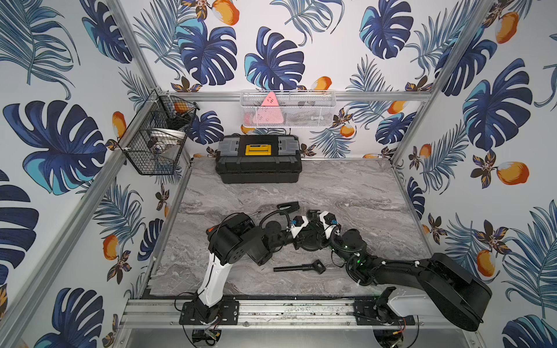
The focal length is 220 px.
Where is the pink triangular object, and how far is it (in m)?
(269, 110), 0.938 m
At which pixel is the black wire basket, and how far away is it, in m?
(153, 144), 0.853 m
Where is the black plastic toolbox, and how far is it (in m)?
(240, 159), 0.993 m
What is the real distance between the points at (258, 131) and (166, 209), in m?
0.597
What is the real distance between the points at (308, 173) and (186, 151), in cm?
69.2
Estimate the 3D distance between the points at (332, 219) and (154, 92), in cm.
88.6
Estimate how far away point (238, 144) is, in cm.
105.8
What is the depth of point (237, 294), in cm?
80.5
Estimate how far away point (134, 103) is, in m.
0.825
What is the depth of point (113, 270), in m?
0.716
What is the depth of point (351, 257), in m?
0.667
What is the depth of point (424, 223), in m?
1.029
